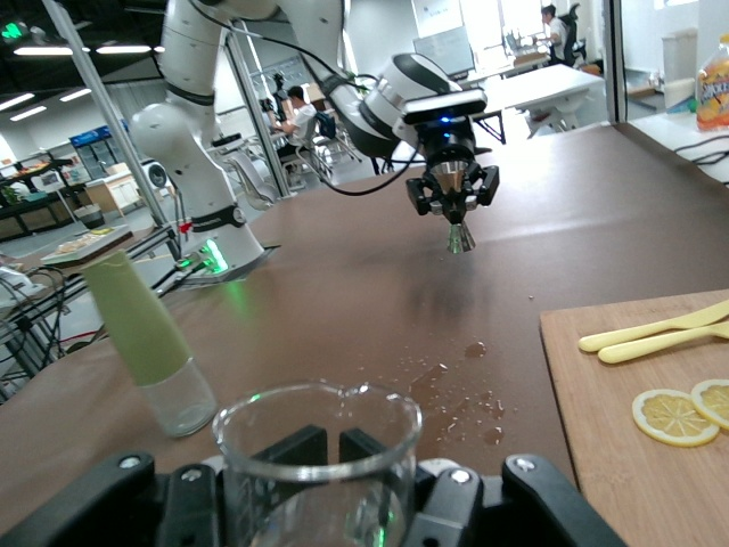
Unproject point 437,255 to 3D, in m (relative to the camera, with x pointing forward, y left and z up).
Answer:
(0.812, -0.129, 0.036)

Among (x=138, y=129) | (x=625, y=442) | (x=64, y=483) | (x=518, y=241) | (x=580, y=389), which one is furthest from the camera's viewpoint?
(x=138, y=129)

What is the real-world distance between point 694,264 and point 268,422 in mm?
629

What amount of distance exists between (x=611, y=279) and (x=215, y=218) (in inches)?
31.72

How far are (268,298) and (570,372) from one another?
58.6cm

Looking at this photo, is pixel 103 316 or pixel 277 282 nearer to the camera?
pixel 103 316

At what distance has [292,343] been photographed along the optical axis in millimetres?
673

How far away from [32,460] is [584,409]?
2.222ft

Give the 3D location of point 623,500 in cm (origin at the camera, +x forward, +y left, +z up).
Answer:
(30.6, -17.9, -15.8)

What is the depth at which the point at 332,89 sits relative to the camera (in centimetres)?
78.5

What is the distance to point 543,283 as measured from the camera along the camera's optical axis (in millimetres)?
628

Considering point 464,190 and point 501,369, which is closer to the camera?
point 501,369

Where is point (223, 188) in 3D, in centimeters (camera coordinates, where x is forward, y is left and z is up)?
(100.3, 32.7, 19.8)

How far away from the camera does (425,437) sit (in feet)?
1.42

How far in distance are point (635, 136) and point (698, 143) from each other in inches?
7.71

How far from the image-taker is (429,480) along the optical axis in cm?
10.9

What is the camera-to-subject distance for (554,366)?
446 mm

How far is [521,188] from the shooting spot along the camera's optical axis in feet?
3.34

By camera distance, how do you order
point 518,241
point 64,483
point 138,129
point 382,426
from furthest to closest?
point 138,129, point 518,241, point 64,483, point 382,426

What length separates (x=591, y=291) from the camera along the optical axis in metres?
0.58

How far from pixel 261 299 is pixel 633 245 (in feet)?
2.13

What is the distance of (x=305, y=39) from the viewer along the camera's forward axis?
76.6 centimetres

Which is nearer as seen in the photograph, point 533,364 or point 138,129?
point 533,364
